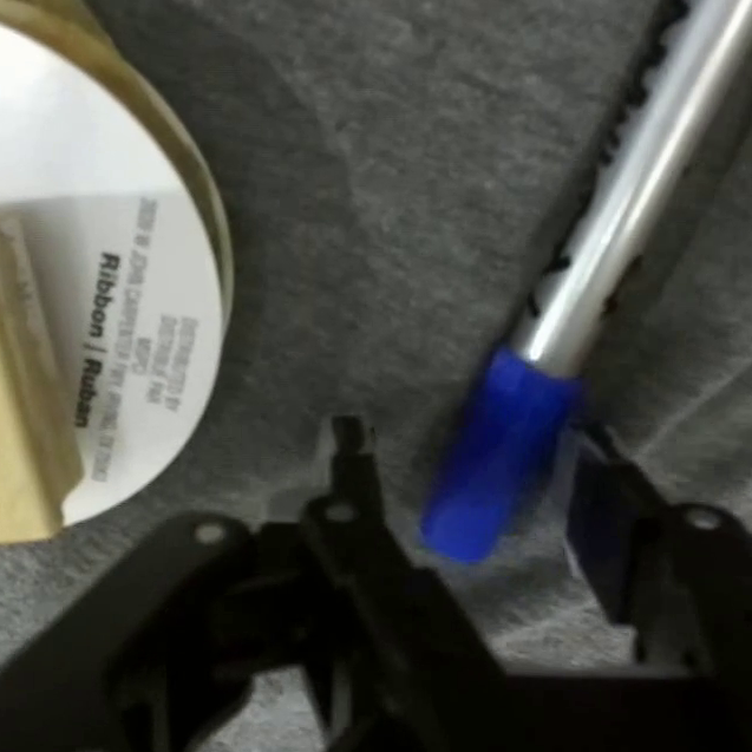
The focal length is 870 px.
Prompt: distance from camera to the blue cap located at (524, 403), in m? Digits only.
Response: 0.17

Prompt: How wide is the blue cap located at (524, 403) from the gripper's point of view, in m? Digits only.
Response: 0.02

